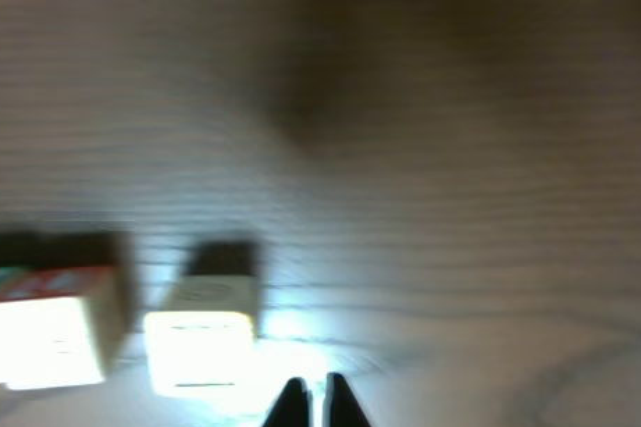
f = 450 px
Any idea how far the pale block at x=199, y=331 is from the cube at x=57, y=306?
4.3 centimeters.
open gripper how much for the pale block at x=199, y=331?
3.5 centimeters.
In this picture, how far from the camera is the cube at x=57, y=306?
13.7 centimeters.
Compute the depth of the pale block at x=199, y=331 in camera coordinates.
14.2 centimeters.
